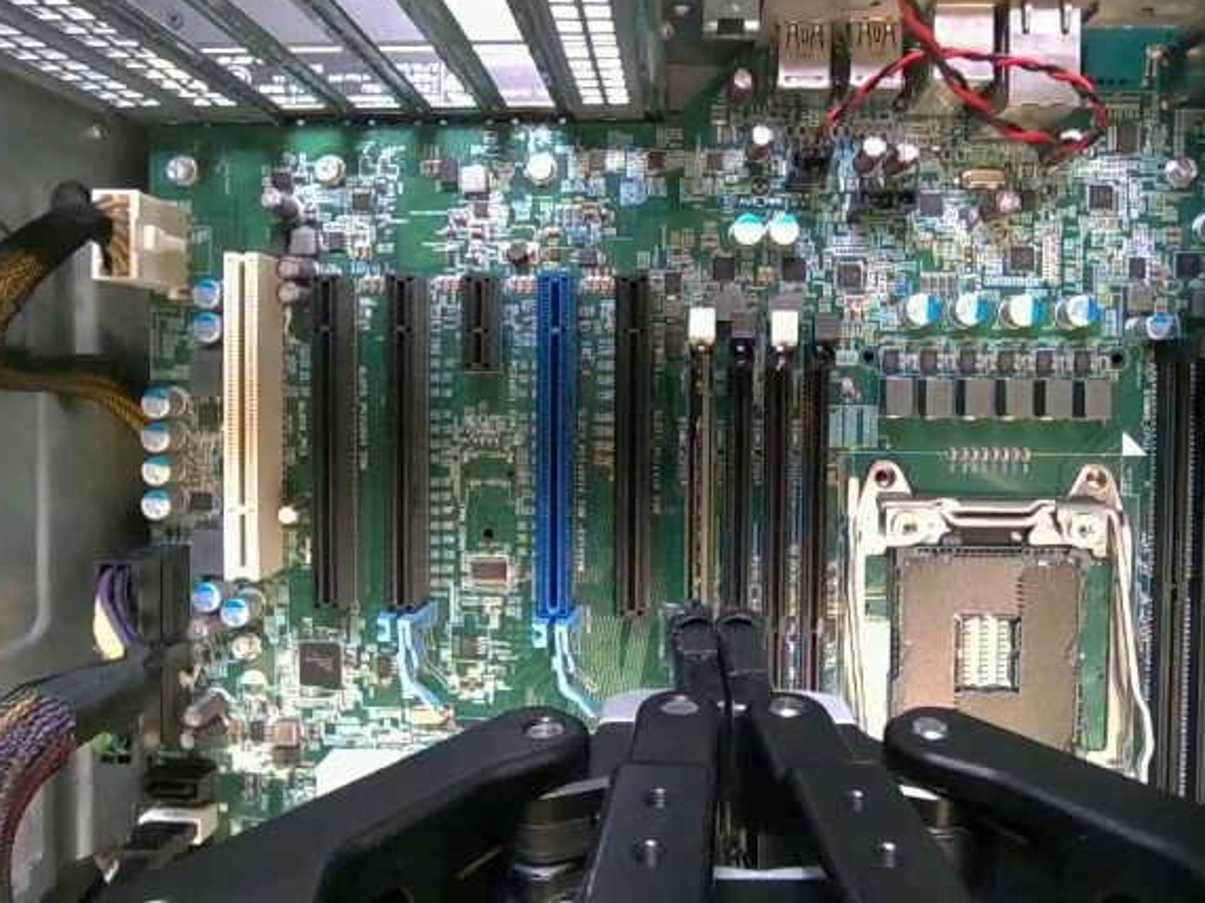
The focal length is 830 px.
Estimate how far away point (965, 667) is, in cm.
22.2
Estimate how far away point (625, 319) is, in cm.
21.7
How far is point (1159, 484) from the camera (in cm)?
22.0
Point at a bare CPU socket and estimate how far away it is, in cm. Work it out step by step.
Pixel: (990, 619)
Edges: (895, 643), (1074, 648)
Size in pixels = sqrt((1074 - 895)**2 + (648 - 643)**2) = 179 px
Physical size ~ 4.8 cm
Distance = focal length * physical size / size in pixels = 830 * 4.8 / 179 = 22.3 cm
